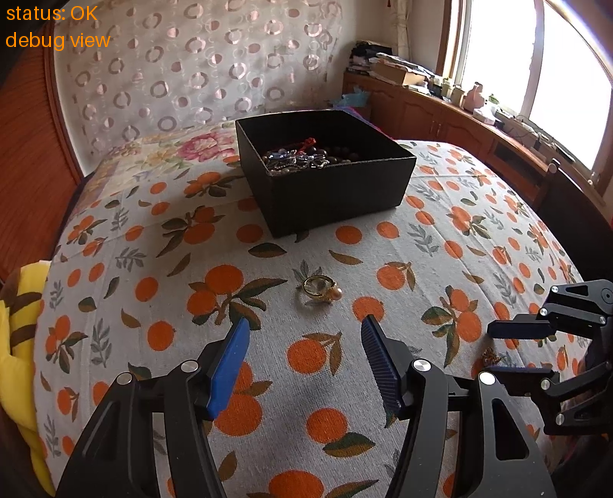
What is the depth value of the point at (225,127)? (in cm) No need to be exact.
101
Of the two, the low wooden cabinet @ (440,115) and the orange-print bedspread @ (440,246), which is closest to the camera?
orange-print bedspread
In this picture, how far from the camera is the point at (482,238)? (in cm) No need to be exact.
20
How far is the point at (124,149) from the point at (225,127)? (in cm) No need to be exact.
57
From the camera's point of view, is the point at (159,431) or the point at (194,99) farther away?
point at (194,99)
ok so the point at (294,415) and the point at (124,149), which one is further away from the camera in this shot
point at (124,149)
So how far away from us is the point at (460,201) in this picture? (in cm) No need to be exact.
23
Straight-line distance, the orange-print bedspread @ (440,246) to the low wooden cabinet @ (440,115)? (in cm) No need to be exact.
143
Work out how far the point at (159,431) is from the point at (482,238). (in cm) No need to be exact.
32
